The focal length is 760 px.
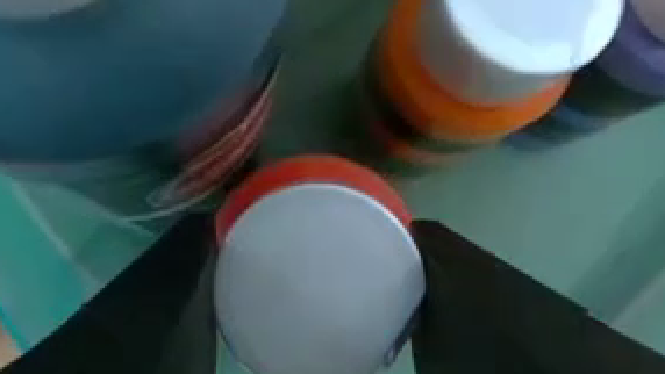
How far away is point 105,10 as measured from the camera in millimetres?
62

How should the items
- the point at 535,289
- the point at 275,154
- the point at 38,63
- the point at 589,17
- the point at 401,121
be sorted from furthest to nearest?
1. the point at 275,154
2. the point at 401,121
3. the point at 589,17
4. the point at 535,289
5. the point at 38,63

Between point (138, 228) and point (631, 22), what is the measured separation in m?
0.125

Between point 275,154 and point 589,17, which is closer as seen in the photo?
point 589,17

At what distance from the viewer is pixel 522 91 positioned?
119 millimetres

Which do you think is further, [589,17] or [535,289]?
[589,17]

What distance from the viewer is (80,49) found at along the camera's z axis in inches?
2.47

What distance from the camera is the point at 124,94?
0.217 ft

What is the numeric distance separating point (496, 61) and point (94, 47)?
65 mm

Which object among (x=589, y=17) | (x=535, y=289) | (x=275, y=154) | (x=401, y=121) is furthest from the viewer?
(x=275, y=154)

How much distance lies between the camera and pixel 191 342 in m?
0.080

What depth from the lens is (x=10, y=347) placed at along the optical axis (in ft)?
0.624

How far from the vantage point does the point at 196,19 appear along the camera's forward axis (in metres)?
0.067

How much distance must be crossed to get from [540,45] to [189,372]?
0.067 m

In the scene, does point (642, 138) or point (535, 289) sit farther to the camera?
point (642, 138)

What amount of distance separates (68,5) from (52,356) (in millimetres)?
31

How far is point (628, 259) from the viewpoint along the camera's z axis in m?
0.214

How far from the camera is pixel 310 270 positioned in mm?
100

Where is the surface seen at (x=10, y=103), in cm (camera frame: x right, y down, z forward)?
(-2.9, -0.7, 6.4)

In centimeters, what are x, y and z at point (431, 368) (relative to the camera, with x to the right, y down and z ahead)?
(1.2, 2.2, 9.6)

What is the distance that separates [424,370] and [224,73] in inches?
1.95

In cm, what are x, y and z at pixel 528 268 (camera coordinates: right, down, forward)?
(5.1, 2.1, 21.0)
